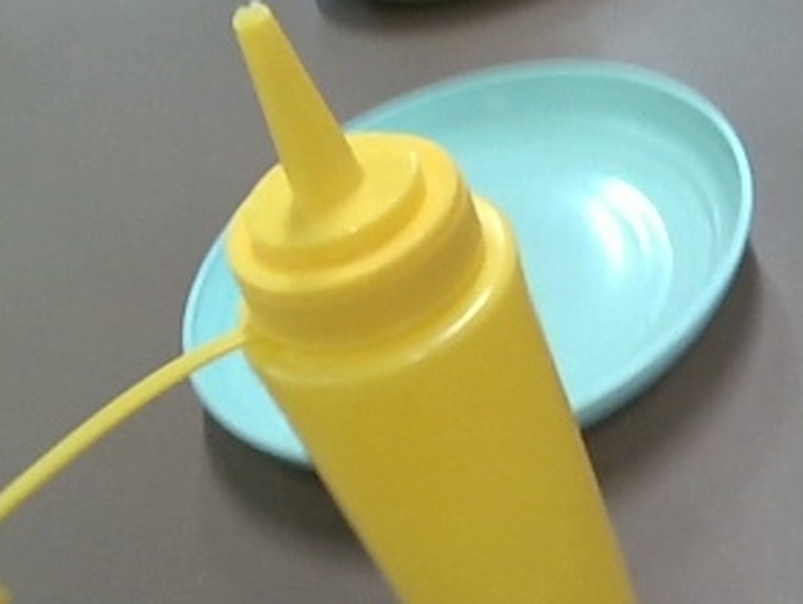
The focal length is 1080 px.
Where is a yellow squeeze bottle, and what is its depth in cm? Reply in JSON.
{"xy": [397, 342], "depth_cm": 15.6}
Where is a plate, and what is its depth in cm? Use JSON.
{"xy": [624, 195], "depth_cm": 38.1}
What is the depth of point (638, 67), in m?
0.451
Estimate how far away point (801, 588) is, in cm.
26.7
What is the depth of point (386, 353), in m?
0.156
